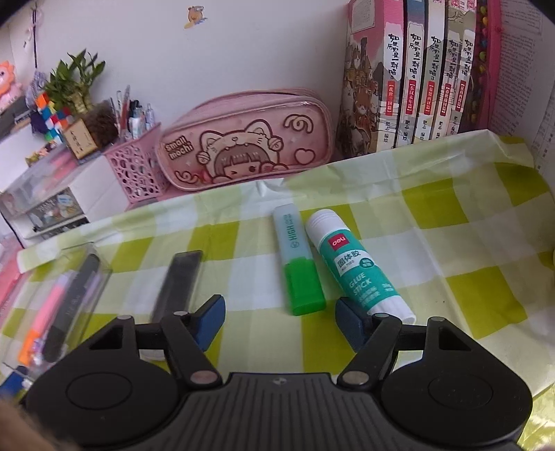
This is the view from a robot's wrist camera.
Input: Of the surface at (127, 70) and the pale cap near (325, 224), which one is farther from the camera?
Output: surface at (127, 70)
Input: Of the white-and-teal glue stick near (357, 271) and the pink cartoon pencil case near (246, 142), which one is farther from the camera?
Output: pink cartoon pencil case
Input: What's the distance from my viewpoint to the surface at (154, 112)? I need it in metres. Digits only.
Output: 0.338
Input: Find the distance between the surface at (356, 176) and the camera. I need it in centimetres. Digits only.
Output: 23.5
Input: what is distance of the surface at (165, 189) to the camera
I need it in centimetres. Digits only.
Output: 37.4
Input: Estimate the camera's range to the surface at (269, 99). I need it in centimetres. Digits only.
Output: 26.5
